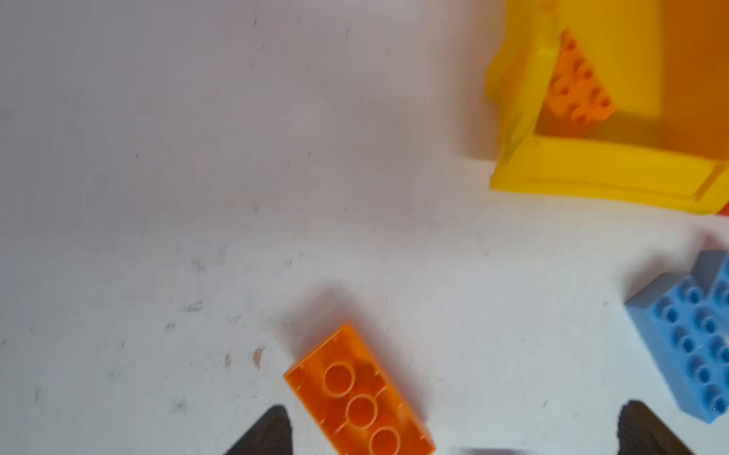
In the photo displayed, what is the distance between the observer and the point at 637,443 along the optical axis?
0.244 ft

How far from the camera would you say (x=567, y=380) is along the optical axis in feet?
0.654

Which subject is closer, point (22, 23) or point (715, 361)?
point (715, 361)

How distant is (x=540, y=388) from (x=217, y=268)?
0.166 m

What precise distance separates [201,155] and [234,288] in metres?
0.060

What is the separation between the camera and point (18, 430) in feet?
0.661

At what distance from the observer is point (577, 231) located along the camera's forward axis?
204 mm

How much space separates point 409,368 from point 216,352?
87 millimetres

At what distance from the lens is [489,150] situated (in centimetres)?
20.7

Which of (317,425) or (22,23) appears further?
(22,23)

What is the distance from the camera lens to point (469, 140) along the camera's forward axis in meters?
0.207

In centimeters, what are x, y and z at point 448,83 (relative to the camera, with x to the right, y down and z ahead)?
(4.6, -7.3, 20.9)

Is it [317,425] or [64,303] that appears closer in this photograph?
[317,425]

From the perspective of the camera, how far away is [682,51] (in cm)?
19.0

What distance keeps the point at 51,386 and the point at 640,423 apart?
0.729 ft

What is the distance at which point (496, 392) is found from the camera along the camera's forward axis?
199 mm

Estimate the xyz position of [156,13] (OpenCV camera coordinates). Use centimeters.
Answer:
(-9.6, -9.7, 21.3)

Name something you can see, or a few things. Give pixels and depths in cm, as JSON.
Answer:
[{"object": "upturned orange brick", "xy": [359, 414], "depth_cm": 18.3}]
